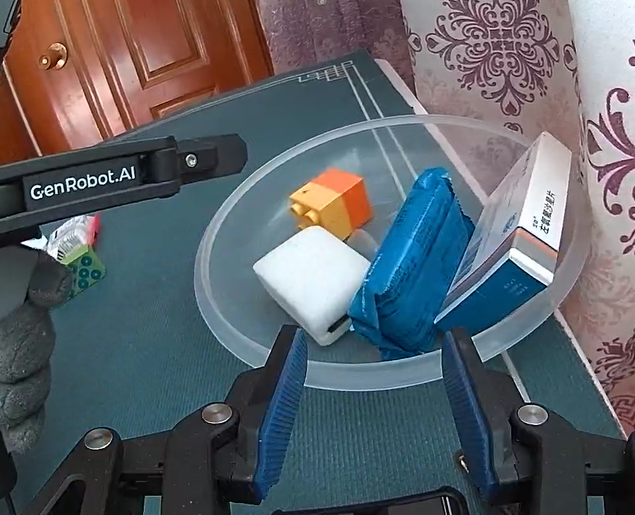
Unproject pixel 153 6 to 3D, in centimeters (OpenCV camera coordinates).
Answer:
(-42.1, -59.0, 79.6)

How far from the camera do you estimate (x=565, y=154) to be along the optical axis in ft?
0.565

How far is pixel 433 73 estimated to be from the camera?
354mm

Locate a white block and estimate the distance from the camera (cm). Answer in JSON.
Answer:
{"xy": [315, 281], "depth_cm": 20.1}

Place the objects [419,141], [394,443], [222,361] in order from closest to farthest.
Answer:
[394,443]
[222,361]
[419,141]

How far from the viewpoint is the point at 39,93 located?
0.878 m

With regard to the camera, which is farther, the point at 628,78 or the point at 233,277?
the point at 233,277

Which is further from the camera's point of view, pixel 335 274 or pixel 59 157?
pixel 335 274

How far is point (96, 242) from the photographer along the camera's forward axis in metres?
0.365

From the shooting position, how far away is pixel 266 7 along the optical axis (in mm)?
529

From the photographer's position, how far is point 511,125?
0.343 metres

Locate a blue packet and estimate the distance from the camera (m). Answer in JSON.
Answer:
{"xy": [415, 265], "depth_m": 0.175}

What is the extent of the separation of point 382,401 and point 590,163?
0.139 metres

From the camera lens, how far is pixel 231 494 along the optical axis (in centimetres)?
6.9

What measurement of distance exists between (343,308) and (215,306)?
0.210 feet

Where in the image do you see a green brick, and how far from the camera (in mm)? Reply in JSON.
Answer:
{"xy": [83, 271], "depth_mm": 305}

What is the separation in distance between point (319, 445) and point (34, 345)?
12.6 centimetres

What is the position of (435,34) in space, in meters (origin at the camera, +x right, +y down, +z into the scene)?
(0.104, -0.205, 0.324)

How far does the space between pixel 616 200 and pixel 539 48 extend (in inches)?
8.27

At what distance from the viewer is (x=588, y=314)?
0.174 m

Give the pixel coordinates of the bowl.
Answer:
(265, 351)
